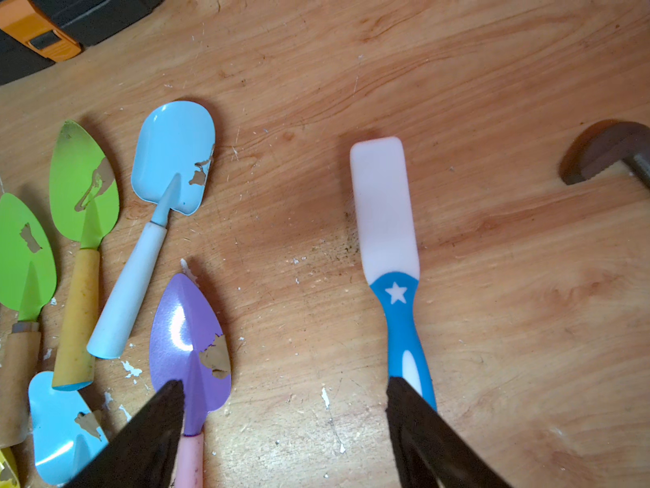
- If the photo were rotated 180 degrees, which side of the brush located at [383, 212] would the purple trowel located at [189, 338] be on, left or right?
- right
- To move the purple trowel located at [189, 338] off the picture by the shortest route, should it be slid right or left?
- left
- Suppose the image is a map with north at the top. Is the brush located at [383, 212] north of the purple trowel located at [189, 338]?
- yes
- If a banner gradually covered the image from the bottom up, which of the purple trowel located at [189, 338] or the brush located at [383, 212] would be hidden first?
- the purple trowel
- If someone crossed the brush located at [383, 212] over to the gripper's opposite side, would it move left or right as seen by the camera?
- left
